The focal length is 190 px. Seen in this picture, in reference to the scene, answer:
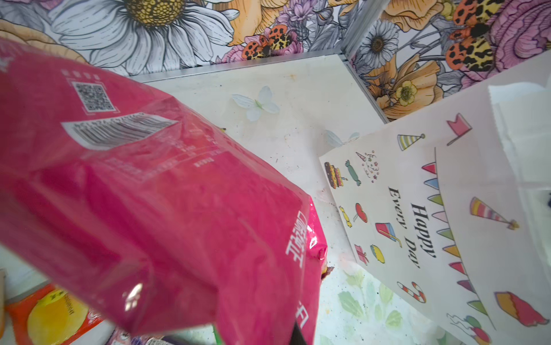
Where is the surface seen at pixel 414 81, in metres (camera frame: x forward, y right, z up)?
(0.540, 0.409, 0.220)

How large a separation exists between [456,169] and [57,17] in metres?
0.565

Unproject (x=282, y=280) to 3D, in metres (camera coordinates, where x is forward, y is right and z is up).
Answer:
(0.081, 0.006, -0.045)

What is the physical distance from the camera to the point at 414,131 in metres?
0.178

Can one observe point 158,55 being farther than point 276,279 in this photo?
Yes

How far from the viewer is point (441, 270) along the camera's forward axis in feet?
0.660

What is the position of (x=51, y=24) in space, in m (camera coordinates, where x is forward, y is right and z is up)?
(0.316, -0.357, 0.217)

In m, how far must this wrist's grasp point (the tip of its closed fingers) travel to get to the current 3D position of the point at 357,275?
0.360

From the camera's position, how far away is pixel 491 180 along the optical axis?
13.7cm

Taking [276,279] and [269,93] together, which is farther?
[269,93]

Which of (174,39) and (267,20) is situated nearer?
(174,39)

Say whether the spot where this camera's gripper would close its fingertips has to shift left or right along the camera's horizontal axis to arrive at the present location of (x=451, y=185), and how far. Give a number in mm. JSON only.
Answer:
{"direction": "right", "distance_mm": 155}

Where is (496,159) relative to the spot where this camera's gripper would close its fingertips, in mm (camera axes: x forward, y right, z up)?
(37, 156, 55)

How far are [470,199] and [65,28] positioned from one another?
58.7 centimetres

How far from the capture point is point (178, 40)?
42.5 centimetres

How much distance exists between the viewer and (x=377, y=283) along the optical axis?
14.80 inches

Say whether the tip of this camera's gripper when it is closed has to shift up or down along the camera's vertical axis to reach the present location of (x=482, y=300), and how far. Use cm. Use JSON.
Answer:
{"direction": "down", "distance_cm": 6.2}

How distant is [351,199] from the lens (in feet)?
1.038

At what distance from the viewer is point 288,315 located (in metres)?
0.065

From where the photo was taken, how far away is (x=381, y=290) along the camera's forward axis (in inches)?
14.69

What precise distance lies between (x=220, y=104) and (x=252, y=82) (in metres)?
0.109

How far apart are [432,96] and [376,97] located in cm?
16.0

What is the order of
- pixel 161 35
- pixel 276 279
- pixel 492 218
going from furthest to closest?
pixel 161 35
pixel 492 218
pixel 276 279

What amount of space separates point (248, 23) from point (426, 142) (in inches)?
17.95

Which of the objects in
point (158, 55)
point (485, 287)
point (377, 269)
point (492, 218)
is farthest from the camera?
point (158, 55)

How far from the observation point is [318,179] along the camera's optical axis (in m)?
0.434

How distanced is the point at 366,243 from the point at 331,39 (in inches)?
23.46
